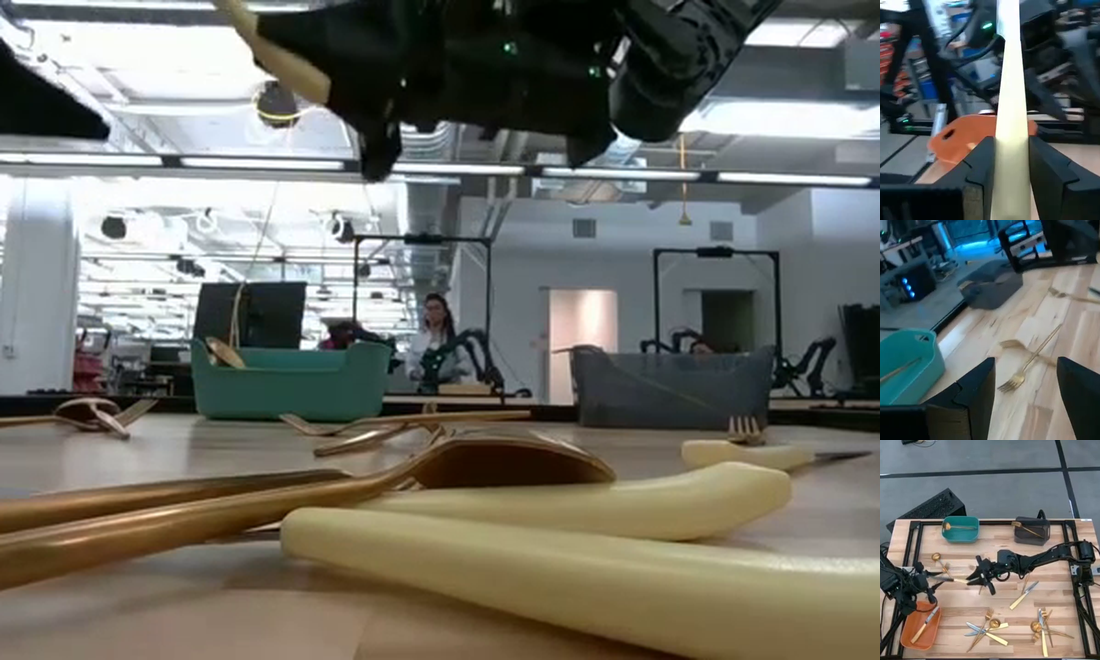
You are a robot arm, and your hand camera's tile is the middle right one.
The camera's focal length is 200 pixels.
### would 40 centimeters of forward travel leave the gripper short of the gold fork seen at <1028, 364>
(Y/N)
N

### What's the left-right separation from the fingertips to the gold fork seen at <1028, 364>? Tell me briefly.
Best guess: 2.6 centimeters to the right.

